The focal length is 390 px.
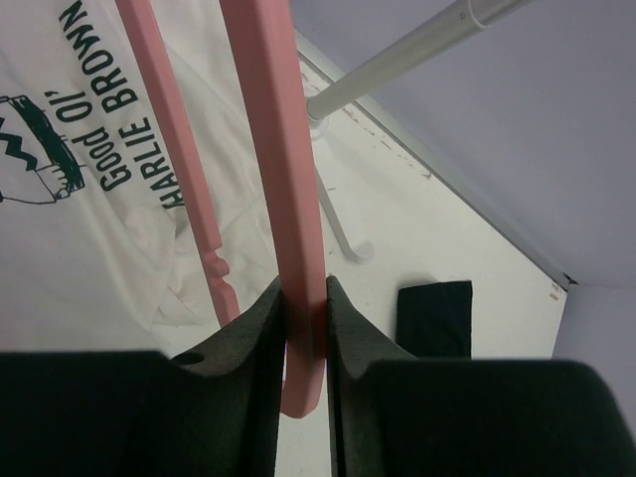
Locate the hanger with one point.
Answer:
[278, 169]

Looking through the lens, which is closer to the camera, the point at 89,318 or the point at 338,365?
the point at 338,365

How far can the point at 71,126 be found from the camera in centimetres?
33.0

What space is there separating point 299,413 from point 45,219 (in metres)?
0.255

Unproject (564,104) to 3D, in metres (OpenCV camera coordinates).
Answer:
(0.263, -0.149, 0.418)

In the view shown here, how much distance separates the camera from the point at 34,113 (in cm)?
29.9

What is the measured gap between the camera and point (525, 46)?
1.234 feet

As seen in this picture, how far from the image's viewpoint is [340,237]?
472mm

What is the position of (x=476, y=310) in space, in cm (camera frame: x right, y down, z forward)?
(24.5, 11.1, 62.2)

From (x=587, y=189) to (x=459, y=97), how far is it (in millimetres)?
231

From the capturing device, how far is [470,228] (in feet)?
2.028

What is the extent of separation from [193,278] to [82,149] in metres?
0.149

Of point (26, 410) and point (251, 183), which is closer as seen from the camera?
point (26, 410)

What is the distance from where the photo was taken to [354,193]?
49.7 centimetres

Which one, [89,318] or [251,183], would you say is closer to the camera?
[89,318]

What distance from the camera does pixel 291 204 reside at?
0.107 metres

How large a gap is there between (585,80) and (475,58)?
0.110 m

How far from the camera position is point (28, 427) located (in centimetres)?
3.1
